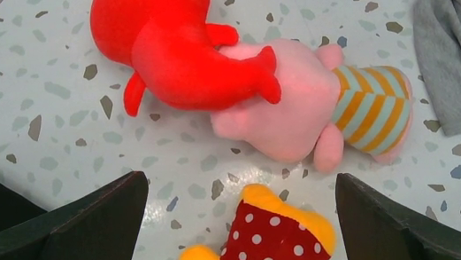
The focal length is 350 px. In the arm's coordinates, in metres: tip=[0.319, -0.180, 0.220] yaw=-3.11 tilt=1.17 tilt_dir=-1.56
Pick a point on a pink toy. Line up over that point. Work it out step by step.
Pink toy: at (335, 103)
Going straight down, the gripper lands at: (239, 211)
Error right in the image ≈ 0.084 m
Error up in the image ≈ 0.091 m
Image right, in the arm's axes = (cos(yaw), sin(yaw)) = (cos(-3.11), sin(-3.11)) = (-1.000, -0.032)
Image up, in the arm's axes = (-sin(yaw), cos(yaw)) = (0.032, -1.000)
Move = error right × image right + error up × image up = 0.084 × (-1.000, -0.032) + 0.091 × (0.032, -1.000) = (-0.081, -0.094) m
Target = tip + move = (0.319, -0.180) + (-0.081, -0.094) = (0.238, -0.274) m
Distance to move = √((-0.081)² + (-0.094)²) = 0.124 m
Lined up already (within 0.02 m)? 0.124 ≥ 0.02, so no
